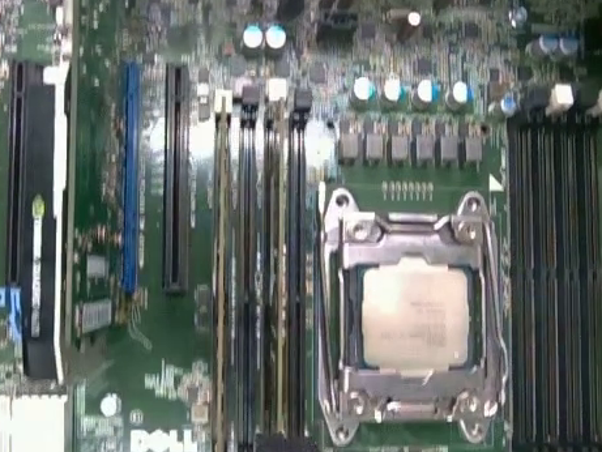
Report the depth value at the socket at column 411, row 319.
Approximately 0.209 metres.
Report the depth value at point column 449, row 393.
Approximately 0.210 metres.
Report the depth value at point column 285, row 345.
Approximately 0.206 metres.
Report the depth value at point column 334, row 97.
Approximately 0.223 metres.
